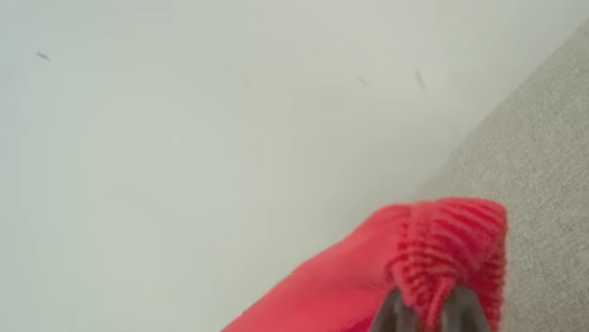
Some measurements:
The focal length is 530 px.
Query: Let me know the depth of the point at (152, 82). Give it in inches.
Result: 18.5 inches
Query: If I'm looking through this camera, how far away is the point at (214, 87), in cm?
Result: 46.5 centimetres
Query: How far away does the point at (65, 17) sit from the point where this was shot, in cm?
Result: 45.3 centimetres
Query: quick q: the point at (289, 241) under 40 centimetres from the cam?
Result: No
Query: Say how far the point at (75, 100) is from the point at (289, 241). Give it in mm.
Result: 210 millimetres
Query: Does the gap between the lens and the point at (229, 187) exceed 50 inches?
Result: No
